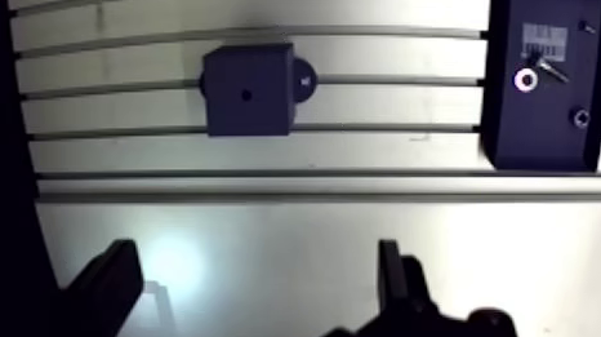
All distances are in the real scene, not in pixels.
how far is it the spot at pixel 387,204 to the spot at pixel 58,181
No need to be exact. -> 39 centimetres
Is it the spot at pixel 157,61 or the spot at pixel 265,300 that's farther from the camera? -> The spot at pixel 265,300
Range to the spot at pixel 351,176? No need to be exact. -> 53 centimetres
Taking depth into account, what's the distance between the spot at pixel 143,96 and the spot at pixel 265,300? No need to be exact. -> 28 centimetres
Distance from the spot at pixel 391,177 to the spot at pixel 351,176? No need to be exact. -> 4 centimetres
i need the depth for the spot at pixel 143,96
No need to be exact. -> 51 centimetres
Tell me the distance from the camera to the spot at pixel 387,204. No need to be exact. -> 53 centimetres
